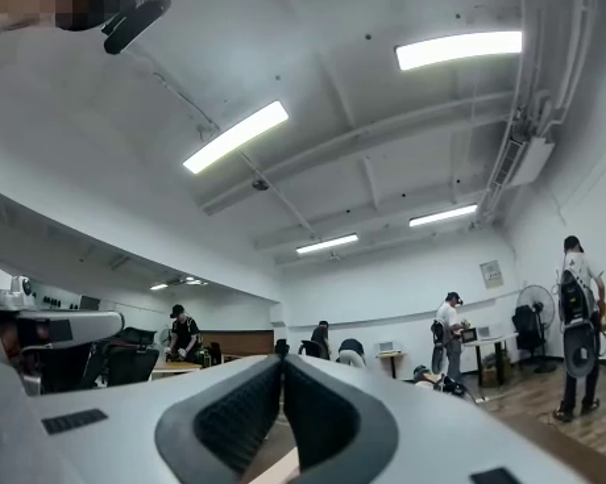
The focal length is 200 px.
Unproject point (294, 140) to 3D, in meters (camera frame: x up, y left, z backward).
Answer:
(1.416, 0.098, -2.618)

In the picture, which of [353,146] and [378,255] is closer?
[353,146]

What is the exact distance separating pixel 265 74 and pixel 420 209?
10.599ft

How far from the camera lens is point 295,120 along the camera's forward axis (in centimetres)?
236.6

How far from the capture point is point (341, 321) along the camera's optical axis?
4.393m

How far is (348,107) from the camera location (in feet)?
7.122

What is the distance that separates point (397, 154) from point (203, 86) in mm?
2693

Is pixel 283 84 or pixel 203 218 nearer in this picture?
pixel 283 84

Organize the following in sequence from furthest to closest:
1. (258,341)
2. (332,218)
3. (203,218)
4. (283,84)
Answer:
1. (258,341)
2. (332,218)
3. (203,218)
4. (283,84)

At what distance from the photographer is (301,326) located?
4784mm

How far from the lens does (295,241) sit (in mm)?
4275

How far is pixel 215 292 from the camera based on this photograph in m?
6.041

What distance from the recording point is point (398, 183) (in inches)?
127.52

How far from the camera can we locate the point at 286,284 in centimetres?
539.2

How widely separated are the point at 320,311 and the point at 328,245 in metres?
1.931

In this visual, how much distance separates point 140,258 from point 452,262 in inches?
223.14

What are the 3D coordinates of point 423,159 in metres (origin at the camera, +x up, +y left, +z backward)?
(1.286, -1.873, -2.795)

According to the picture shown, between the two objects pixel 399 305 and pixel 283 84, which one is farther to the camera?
pixel 399 305

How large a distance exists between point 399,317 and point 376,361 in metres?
1.057

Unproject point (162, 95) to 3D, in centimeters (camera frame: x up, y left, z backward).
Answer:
(177.7, 157.9, -172.4)

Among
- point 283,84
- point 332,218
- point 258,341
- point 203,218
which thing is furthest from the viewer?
point 258,341

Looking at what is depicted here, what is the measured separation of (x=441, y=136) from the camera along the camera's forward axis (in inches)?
94.64

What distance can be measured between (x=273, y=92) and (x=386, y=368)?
5.093 m
